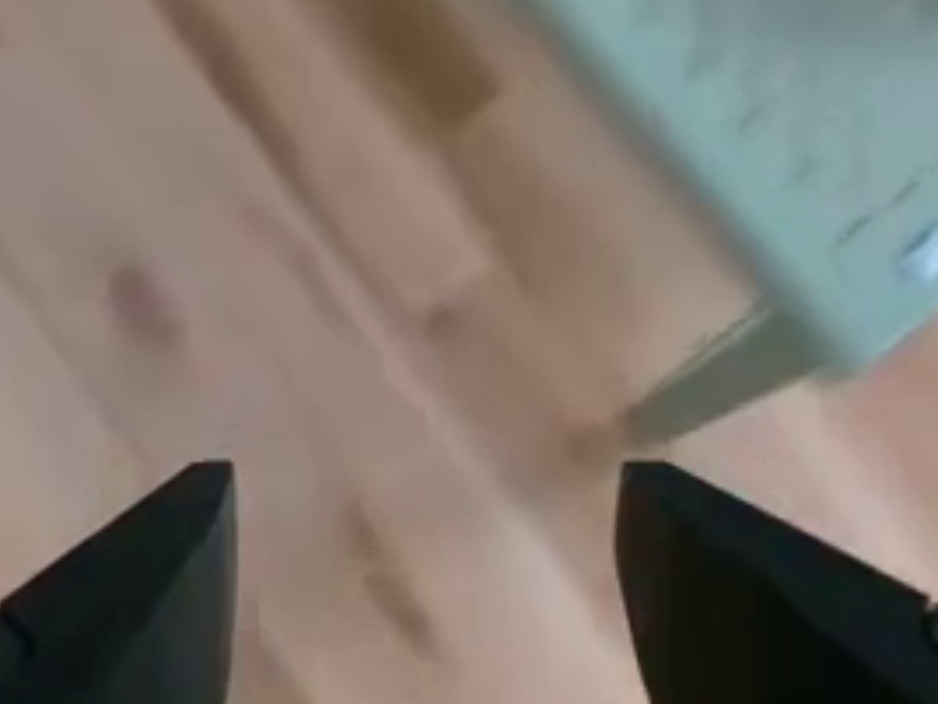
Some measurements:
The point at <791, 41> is 15 cm above the table.
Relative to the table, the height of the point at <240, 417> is 0 cm.
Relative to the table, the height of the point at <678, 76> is 15 cm.
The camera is 38 cm above the table.
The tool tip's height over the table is 27 cm.
